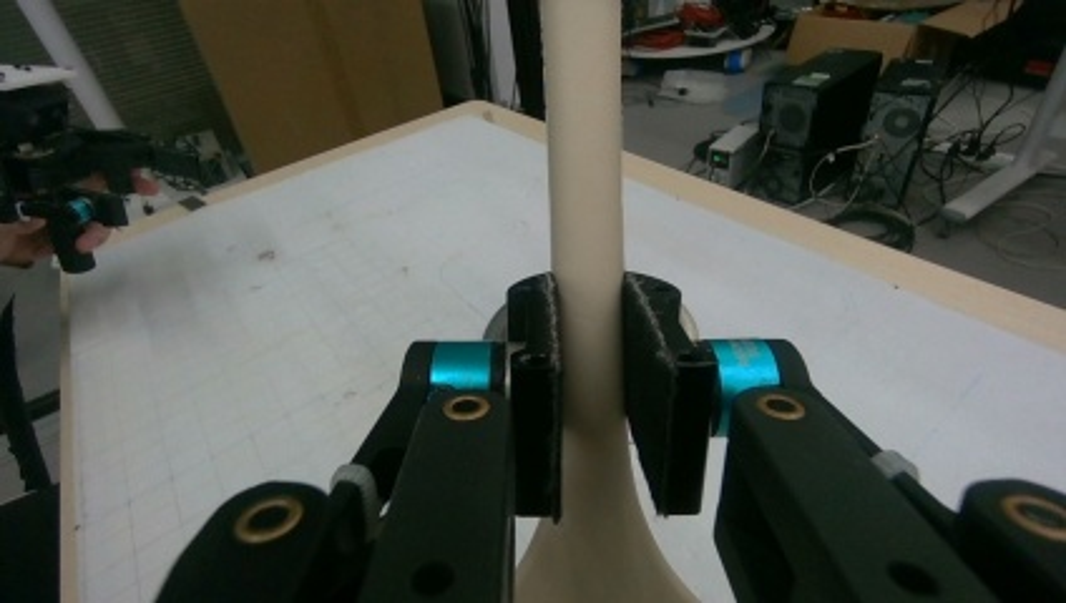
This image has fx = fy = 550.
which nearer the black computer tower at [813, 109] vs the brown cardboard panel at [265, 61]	The black computer tower.
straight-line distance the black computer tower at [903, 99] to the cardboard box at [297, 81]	186.8 cm.
